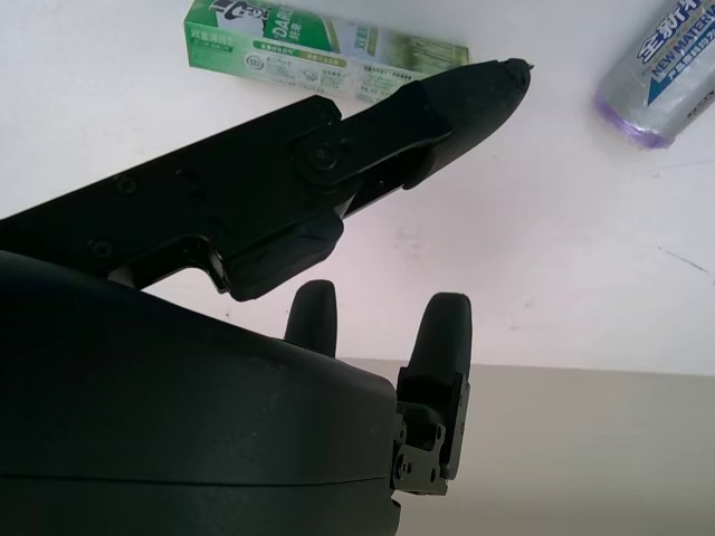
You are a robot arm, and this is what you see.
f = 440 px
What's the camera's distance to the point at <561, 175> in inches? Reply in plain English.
12.2 inches, roughly.
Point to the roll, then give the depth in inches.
<664, 74>, 8.1 inches
